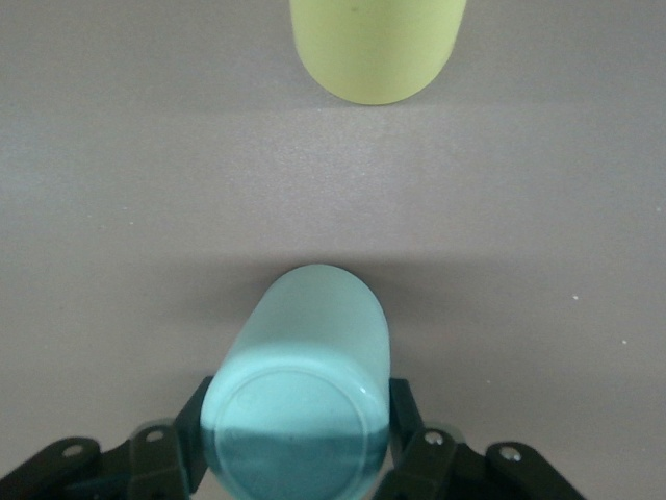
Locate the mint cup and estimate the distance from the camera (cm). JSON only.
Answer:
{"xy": [302, 375], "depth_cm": 11.6}

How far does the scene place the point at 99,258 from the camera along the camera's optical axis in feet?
0.649

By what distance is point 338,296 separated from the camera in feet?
0.531

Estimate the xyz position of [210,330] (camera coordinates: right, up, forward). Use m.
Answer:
(-0.062, -0.039, 0.198)

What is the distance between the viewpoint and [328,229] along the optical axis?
0.191 metres

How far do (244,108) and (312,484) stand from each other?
15.8 cm

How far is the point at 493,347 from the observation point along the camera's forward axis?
192 mm

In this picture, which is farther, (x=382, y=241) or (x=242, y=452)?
(x=382, y=241)

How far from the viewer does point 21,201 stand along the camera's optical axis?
197mm

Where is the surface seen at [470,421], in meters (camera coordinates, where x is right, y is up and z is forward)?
(0.066, -0.083, 0.195)

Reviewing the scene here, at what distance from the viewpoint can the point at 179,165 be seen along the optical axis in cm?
19.2

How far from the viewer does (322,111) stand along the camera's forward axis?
0.615 feet

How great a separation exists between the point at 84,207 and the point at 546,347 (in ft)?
0.767

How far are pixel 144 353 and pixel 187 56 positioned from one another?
0.146m

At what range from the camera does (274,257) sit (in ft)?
0.635

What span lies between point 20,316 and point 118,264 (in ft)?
0.194

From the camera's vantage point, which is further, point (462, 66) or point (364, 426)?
point (462, 66)

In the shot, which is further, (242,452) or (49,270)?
(49,270)
